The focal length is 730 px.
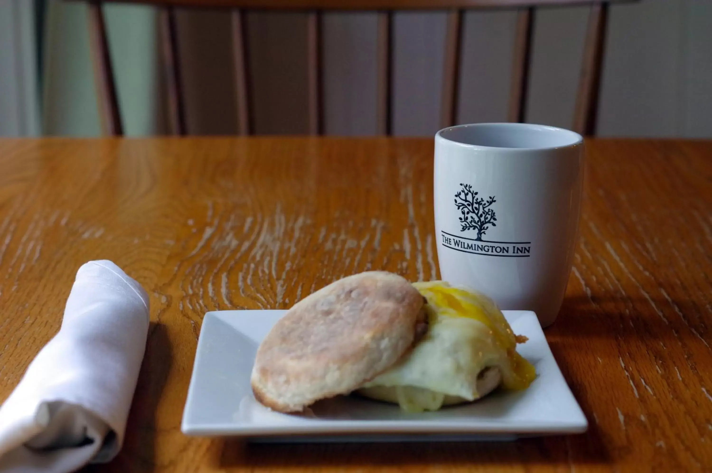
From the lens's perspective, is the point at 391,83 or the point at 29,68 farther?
the point at 29,68

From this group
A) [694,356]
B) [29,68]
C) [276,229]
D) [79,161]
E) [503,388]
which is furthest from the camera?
[29,68]

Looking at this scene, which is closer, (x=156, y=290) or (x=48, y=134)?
(x=156, y=290)

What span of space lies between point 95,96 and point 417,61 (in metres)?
0.86

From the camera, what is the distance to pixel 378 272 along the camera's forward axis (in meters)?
0.41

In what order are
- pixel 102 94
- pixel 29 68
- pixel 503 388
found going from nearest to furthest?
pixel 503 388 < pixel 102 94 < pixel 29 68

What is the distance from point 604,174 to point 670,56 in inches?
47.9

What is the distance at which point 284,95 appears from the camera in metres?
2.09

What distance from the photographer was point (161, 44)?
185 centimetres

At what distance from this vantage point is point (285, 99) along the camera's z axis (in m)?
2.10

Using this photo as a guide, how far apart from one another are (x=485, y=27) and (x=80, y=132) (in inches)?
42.5

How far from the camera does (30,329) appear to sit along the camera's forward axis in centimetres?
50

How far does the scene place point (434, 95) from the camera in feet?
6.76

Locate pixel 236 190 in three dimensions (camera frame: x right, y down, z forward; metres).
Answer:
(-0.14, -0.05, 0.86)

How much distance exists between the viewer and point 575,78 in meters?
1.98

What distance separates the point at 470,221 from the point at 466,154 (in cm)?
5

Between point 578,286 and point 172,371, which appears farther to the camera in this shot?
point 578,286

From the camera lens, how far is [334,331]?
0.37m

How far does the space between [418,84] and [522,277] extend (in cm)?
164

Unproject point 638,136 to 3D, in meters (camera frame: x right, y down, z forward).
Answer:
(0.78, -0.28, 2.04)

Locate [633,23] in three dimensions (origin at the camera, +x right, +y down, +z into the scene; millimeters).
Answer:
(729, -560, 1930)

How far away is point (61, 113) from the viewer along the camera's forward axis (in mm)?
1762

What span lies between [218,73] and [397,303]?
1741 millimetres
